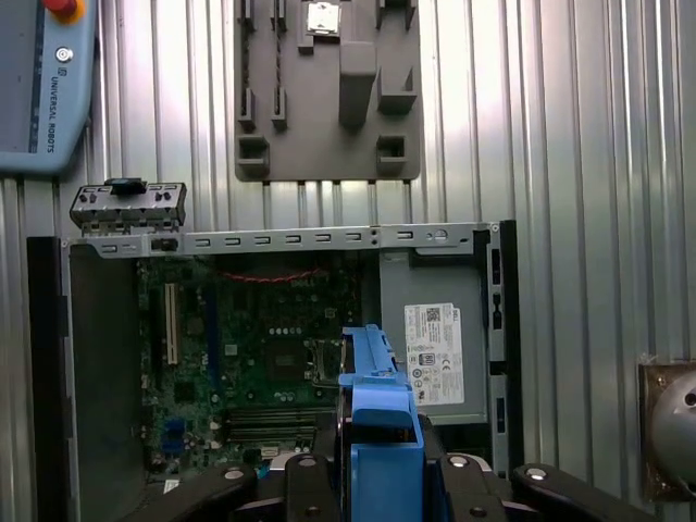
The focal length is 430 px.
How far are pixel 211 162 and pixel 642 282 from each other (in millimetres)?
516

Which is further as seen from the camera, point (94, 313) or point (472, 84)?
point (472, 84)

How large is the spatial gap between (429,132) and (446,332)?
0.856 feet

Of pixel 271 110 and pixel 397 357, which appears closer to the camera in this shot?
pixel 397 357

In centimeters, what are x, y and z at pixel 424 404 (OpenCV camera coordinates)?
(5.9, 10.5, 32.9)

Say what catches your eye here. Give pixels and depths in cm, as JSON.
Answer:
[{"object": "grey fixture plate", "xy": [326, 97], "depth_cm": 47.8}]

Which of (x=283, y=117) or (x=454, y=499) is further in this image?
(x=283, y=117)

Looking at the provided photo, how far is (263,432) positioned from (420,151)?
1.170 feet

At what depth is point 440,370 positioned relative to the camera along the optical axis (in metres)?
0.329

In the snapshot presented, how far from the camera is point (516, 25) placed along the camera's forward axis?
1.619ft

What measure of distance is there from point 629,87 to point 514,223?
12.82 inches

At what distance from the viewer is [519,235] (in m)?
0.493

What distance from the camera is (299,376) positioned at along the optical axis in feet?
1.531

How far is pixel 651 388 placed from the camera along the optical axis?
19.13 inches

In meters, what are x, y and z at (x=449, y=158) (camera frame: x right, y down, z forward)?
(0.116, -0.124, 0.491)

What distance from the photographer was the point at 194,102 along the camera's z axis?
48.6cm

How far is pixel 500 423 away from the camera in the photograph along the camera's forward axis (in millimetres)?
321

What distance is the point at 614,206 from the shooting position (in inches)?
19.51
